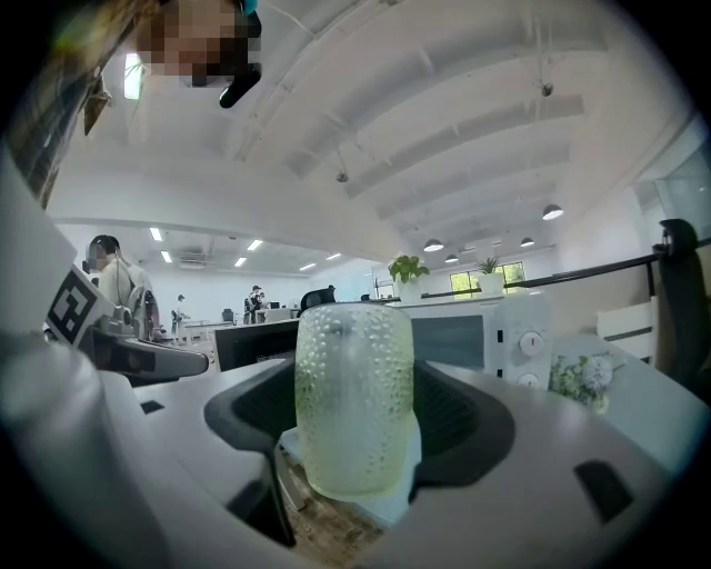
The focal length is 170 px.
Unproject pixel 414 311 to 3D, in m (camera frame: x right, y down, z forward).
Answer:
(0.136, 0.071, 0.374)

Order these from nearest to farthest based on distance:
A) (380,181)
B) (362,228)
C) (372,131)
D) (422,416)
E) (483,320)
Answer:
(422,416) < (483,320) < (372,131) < (380,181) < (362,228)

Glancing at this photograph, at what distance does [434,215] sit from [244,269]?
6.906 metres

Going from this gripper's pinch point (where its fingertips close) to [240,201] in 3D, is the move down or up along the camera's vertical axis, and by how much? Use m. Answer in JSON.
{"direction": "up", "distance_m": 1.364}

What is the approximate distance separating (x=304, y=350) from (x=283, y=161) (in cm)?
358.6

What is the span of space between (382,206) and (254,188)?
309.7 cm

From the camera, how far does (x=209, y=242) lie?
435.8cm

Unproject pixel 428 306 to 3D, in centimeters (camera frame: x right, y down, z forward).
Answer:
(15.9, 5.6, 35.3)

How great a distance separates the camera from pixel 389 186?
3.601 metres

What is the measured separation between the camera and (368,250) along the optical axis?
465.1cm

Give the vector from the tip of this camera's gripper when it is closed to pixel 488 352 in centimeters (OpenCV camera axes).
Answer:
(27.0, 9.1, 16.3)

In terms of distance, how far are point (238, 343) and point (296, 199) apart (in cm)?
343.8

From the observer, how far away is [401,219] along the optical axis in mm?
4585

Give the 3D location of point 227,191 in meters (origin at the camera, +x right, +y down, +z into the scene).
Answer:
(-2.073, -1.436, 2.107)

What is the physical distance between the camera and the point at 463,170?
9.385ft

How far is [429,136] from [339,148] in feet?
5.360

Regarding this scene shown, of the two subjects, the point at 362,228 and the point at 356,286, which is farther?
the point at 356,286

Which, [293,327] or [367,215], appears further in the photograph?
[367,215]

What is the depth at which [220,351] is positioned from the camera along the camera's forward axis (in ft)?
0.757

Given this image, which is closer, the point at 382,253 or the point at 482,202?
the point at 482,202

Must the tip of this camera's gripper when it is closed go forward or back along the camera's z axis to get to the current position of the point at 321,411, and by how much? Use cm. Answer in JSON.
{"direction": "back", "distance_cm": 3.6}

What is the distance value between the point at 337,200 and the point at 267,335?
4.046 meters

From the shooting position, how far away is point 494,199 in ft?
10.766

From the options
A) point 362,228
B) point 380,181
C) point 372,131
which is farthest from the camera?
point 362,228

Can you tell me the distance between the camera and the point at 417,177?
10.720 feet

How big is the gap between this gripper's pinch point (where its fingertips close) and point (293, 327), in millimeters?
266

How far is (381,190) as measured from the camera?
3.742 metres
